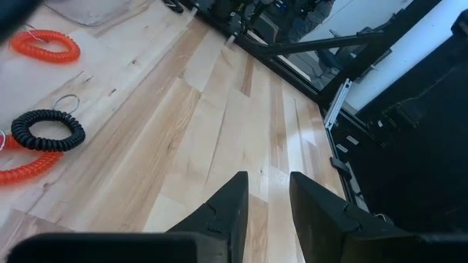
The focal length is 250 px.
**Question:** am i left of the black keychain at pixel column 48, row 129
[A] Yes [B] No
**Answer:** [B]

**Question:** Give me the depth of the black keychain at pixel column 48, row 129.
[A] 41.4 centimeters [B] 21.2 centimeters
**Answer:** [B]

